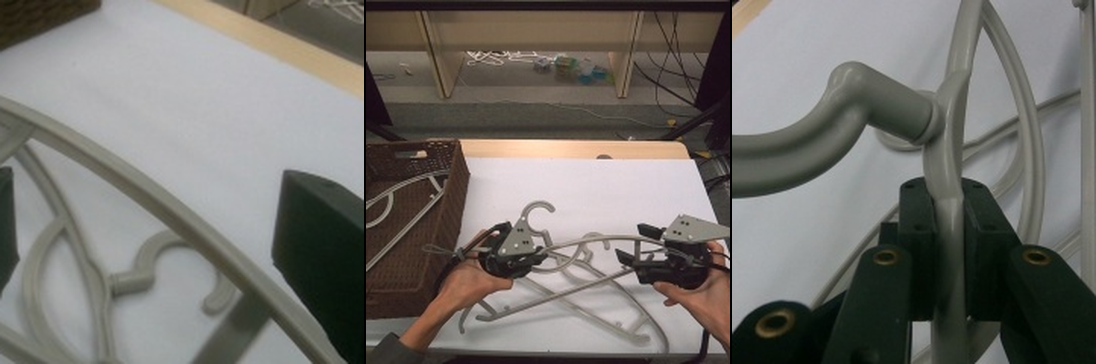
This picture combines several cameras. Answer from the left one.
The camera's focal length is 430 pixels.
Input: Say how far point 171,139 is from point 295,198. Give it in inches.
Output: 11.0 in
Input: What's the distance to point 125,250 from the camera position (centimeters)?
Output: 28.9 cm
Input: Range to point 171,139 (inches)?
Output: 14.5 in
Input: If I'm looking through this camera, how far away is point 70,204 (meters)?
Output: 0.297 m
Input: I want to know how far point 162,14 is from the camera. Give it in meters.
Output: 0.521 m
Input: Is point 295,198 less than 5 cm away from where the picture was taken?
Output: nope
